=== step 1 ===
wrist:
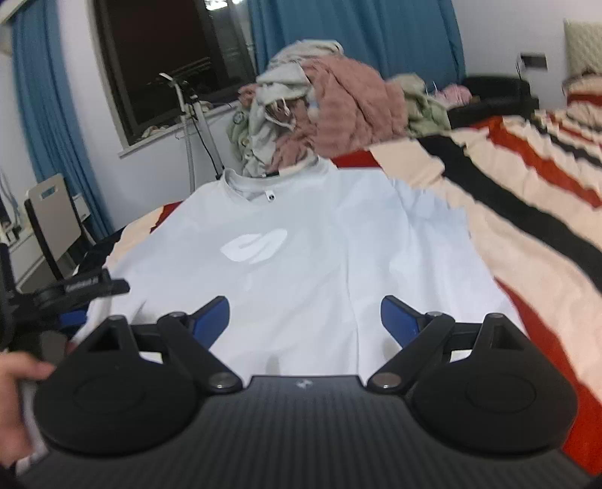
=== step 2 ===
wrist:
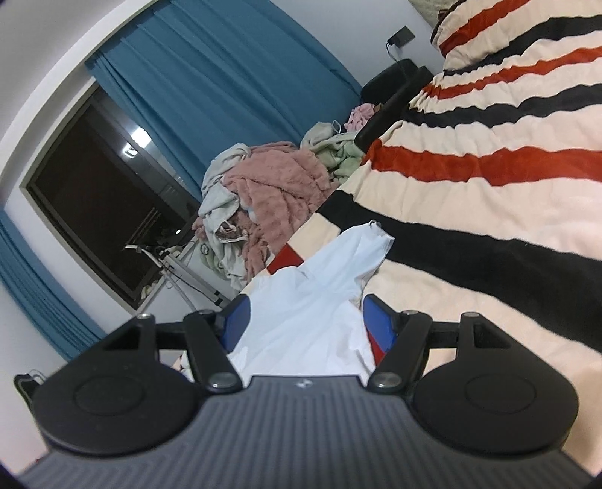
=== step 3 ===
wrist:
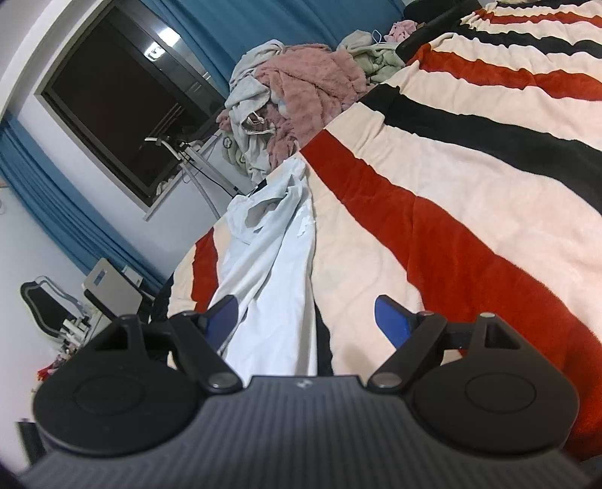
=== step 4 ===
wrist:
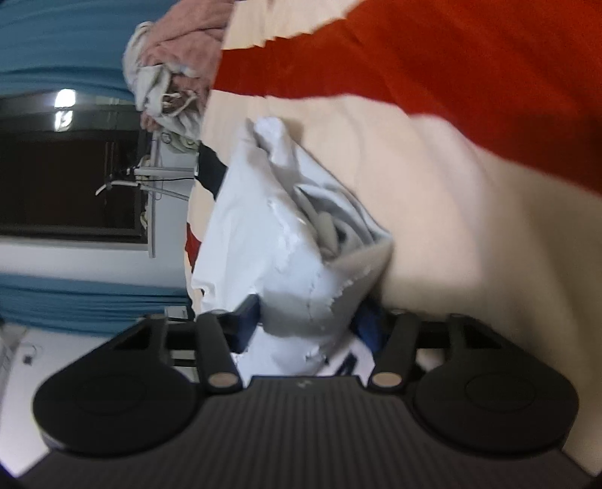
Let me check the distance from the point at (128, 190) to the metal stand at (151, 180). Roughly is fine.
50 centimeters
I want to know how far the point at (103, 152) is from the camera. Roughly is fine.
147 centimeters
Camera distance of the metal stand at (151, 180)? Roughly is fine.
135 centimeters
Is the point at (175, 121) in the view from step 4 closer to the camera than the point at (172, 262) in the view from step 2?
Yep
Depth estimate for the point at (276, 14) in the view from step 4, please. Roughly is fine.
32 centimeters
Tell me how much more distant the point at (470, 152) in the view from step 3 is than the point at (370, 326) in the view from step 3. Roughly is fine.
6 centimeters
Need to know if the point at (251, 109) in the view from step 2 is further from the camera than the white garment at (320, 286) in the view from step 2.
Yep
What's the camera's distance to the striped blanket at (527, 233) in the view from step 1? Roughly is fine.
29 centimeters
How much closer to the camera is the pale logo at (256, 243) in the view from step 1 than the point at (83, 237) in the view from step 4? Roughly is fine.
117 centimeters
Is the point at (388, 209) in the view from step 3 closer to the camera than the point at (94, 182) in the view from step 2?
Yep
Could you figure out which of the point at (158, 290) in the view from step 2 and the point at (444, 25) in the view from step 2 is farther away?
The point at (158, 290) in the view from step 2
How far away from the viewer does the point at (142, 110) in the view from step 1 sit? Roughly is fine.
153 centimeters
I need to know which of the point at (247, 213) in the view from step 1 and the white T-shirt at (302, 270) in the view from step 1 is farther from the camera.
The point at (247, 213) in the view from step 1
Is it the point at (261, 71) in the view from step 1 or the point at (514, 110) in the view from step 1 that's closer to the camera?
The point at (514, 110) in the view from step 1
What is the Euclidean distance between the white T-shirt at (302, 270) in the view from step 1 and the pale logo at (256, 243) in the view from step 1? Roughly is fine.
11 centimeters
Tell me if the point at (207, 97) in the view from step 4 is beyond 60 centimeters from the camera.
Yep
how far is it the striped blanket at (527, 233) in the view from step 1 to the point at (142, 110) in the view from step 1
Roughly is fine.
207 centimeters
